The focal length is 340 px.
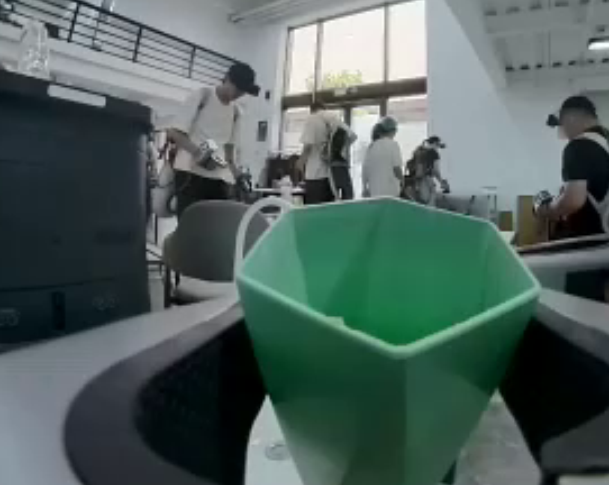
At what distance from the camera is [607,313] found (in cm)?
7.2

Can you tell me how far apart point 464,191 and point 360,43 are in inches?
130.72

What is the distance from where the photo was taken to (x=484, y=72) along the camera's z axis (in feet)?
13.511

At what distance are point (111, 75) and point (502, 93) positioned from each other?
6.441 m

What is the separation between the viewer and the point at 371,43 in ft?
17.242

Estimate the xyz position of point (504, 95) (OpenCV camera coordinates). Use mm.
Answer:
(2910, -2023, 4052)

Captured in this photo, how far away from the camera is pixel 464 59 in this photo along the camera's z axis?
13.855ft

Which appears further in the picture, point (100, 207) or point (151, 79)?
point (151, 79)

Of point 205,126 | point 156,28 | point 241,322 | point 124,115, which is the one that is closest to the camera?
point 241,322

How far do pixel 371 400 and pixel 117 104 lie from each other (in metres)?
0.816

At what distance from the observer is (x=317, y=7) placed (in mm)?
5576

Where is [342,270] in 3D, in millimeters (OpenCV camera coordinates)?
(14, 11, 129)

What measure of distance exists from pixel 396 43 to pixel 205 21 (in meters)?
4.238

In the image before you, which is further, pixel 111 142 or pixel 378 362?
pixel 111 142

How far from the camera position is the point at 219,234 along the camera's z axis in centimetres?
111.2

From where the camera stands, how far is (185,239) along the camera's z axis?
1.152 meters

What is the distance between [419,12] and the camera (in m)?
4.601
